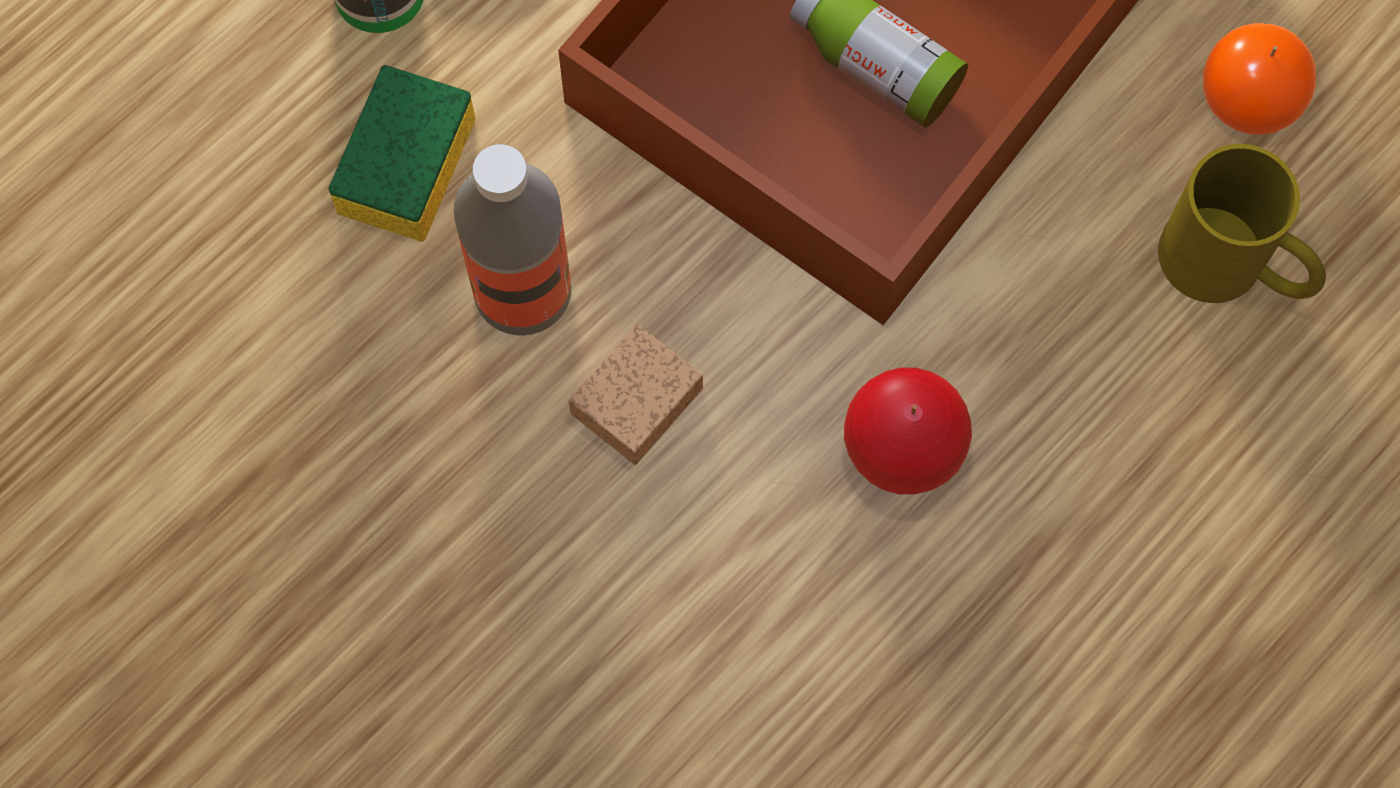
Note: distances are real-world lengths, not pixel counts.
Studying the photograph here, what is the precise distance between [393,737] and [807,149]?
463mm

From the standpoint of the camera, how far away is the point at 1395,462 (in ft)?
4.652

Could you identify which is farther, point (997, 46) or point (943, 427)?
point (997, 46)

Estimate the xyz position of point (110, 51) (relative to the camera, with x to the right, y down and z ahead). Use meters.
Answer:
(-0.393, -0.228, 1.508)

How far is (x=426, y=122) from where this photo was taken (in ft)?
4.755

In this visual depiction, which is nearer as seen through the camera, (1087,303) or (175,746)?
(175,746)

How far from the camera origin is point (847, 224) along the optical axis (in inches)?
57.71

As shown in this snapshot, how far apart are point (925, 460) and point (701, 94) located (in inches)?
12.15

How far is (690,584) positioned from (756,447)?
98 mm

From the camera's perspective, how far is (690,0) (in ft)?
4.983

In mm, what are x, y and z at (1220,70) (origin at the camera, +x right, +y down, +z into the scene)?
(333, -207, 1448)

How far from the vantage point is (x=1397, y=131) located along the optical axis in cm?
149.2

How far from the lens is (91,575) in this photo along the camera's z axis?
1391 millimetres

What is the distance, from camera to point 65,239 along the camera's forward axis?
1.464 meters

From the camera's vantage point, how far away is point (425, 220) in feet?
4.746

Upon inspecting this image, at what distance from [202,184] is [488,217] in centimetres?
27.0
